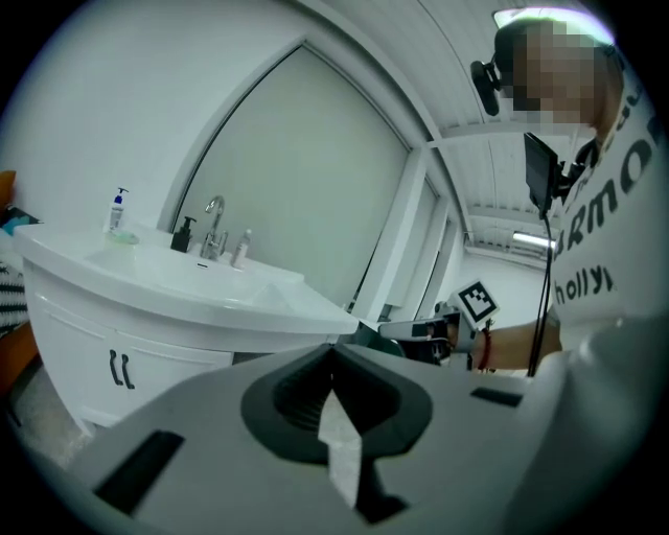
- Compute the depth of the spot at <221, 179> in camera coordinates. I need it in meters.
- ~0.701 m
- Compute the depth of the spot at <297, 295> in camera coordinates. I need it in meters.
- ~0.633 m
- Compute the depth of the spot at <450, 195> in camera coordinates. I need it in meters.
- ~2.049 m
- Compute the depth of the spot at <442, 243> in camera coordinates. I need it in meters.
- ~2.726 m
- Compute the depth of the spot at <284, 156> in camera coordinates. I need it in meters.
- ~0.862 m
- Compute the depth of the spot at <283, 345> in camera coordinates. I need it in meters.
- ~0.414 m
